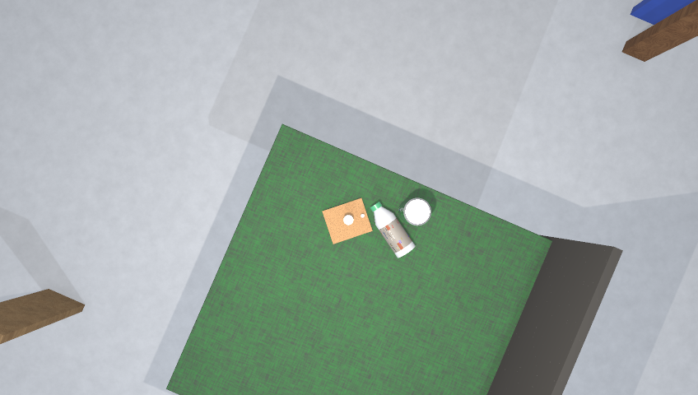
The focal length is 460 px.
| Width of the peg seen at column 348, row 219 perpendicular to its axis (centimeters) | 2.5 |
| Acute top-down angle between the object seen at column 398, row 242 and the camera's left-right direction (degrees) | 56 |
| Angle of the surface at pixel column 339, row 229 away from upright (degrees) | 90 |
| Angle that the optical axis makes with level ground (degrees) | 89 |
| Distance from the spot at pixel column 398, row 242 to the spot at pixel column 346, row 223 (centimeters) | 14.0 |
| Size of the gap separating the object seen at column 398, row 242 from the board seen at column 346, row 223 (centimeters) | 1.4 |
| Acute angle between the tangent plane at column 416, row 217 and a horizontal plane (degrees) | 0 |
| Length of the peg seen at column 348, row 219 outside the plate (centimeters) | 3.9 |
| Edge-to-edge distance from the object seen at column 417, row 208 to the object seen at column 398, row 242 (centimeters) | 1.0 |
